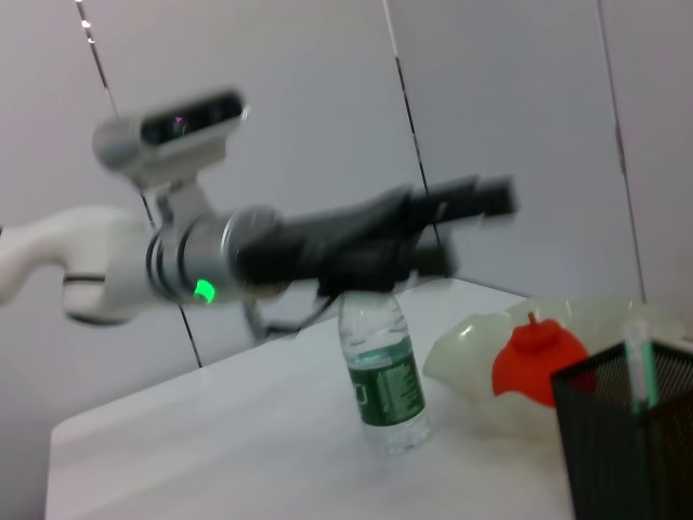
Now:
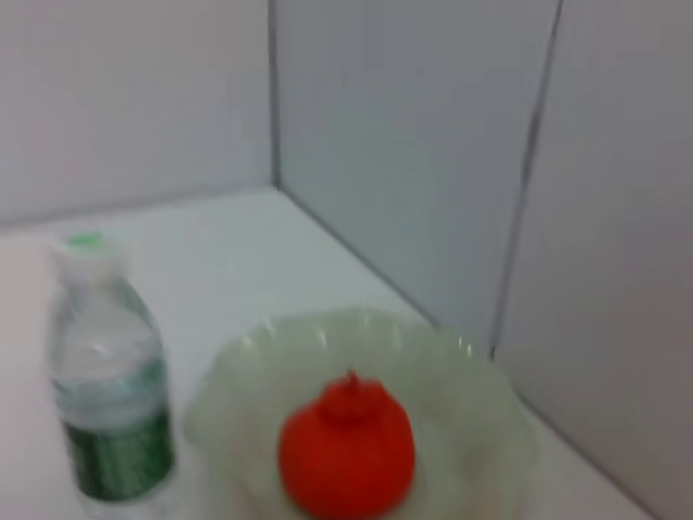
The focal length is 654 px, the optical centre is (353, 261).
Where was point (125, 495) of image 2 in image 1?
[400, 420]
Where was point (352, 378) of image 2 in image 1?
[532, 319]
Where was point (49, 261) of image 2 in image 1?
[297, 347]
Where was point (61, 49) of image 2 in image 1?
[280, 204]
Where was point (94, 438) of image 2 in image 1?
[374, 374]
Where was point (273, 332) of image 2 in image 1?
[468, 324]
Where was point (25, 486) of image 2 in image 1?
[330, 449]
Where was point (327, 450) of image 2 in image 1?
[527, 368]
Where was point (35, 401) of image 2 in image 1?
[319, 411]
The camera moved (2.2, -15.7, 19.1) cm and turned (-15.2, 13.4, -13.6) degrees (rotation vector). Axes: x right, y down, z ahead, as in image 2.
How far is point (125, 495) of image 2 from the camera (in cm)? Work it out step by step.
Same point in image 1: (400, 420)
Lens distortion: small
With the camera's turn undone = (400, 420) rotated by (15.2, -13.4, 13.6) degrees = (229, 234)
Parallax in y = 234 - 495 = -261 px
Pixels from centre = 234 - 261 = -27 px
Depth = (focal length * move down - pixels from centre * move ahead) / parallax = (654 * (-15.7) - (-27) * 19.1) / (-261) = (-10267.8 - (-515.7)) / (-261) = -9752.1 / (-261) = 37.4 cm
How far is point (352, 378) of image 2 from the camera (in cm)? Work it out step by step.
Same point in image 1: (532, 319)
Lens distortion: small
With the camera's turn undone = (532, 319) rotated by (15.2, -13.4, 13.6) degrees = (378, 168)
Parallax in y = 168 - 378 = -210 px
Pixels from centre = 168 - 261 = -93 px
Depth = (focal length * move down - pixels from centre * move ahead) / parallax = (654 * (-15.7) - (-93) * 19.1) / (-210) = (-10267.8 - (-1776.3)) / (-210) = -8491.5 / (-210) = 40.4 cm
